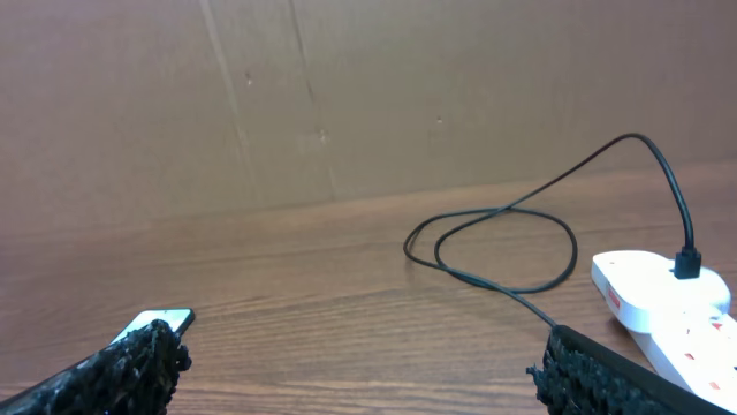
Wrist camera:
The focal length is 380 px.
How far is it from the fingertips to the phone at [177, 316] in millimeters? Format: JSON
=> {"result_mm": 397}
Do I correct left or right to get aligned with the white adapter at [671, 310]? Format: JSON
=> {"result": "right"}
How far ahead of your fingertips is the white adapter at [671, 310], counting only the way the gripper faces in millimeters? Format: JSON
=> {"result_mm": 131}
